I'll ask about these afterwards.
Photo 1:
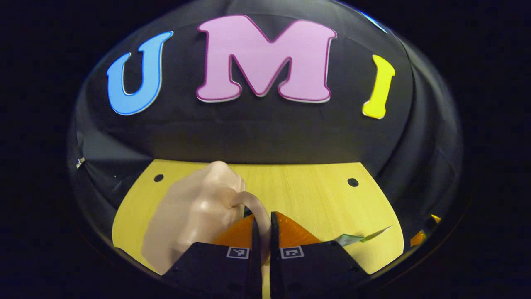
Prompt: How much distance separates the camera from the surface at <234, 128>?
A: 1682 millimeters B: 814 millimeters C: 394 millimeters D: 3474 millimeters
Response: C

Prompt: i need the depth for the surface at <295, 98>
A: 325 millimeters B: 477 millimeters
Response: A

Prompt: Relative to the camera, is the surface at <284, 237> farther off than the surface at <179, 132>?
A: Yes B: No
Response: B

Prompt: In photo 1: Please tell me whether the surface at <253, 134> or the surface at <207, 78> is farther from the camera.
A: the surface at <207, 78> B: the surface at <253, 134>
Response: B

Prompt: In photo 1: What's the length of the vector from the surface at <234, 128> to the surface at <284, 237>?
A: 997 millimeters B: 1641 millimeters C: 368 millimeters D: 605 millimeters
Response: C

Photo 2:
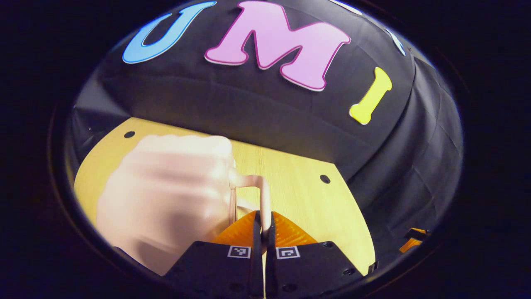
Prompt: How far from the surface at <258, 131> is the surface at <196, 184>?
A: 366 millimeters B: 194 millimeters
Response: A

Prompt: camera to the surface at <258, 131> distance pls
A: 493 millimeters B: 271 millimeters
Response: A

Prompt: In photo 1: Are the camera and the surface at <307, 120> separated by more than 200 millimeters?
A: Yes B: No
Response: A

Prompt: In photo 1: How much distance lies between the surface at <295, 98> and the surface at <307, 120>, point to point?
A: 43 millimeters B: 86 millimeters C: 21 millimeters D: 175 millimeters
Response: B

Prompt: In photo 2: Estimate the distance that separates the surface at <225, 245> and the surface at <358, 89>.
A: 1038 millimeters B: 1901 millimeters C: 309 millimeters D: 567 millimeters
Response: D

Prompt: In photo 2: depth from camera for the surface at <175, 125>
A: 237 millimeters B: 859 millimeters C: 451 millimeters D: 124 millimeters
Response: C

